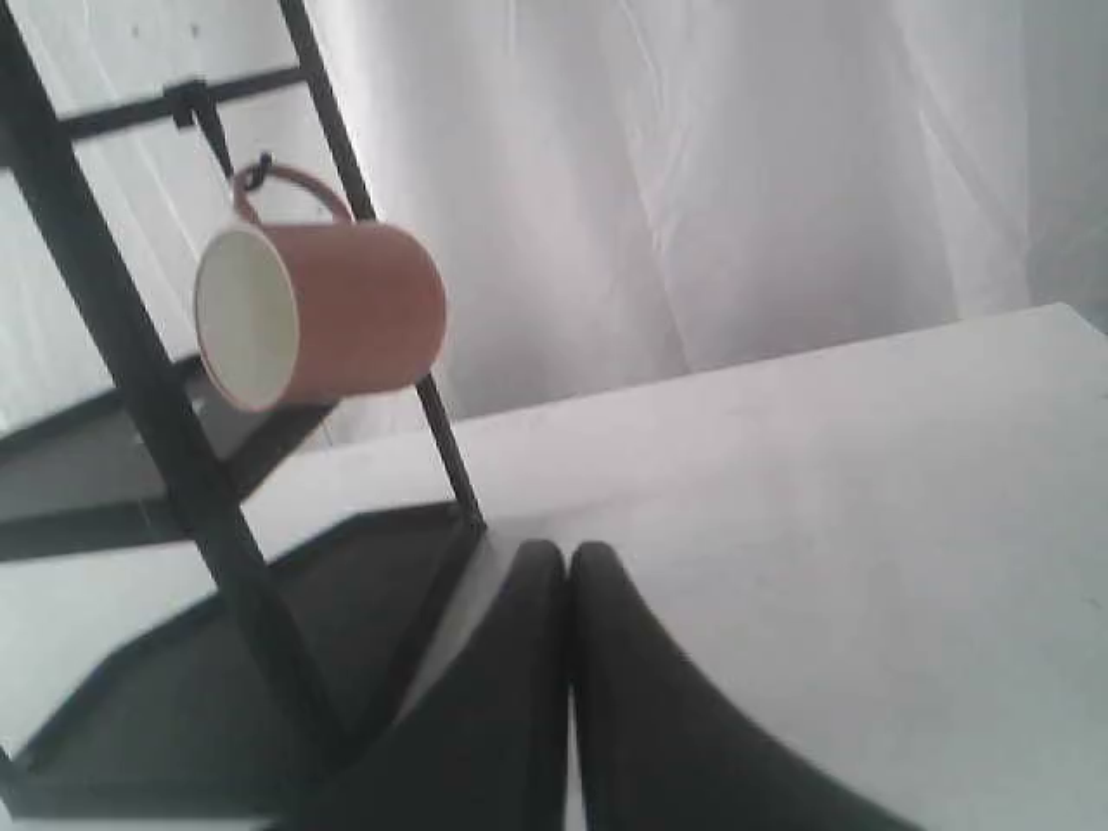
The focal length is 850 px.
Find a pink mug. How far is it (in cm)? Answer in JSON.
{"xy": [314, 312], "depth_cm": 37.1}
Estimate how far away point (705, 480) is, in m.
0.606
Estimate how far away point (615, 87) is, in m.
0.755
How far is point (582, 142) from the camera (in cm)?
78.3
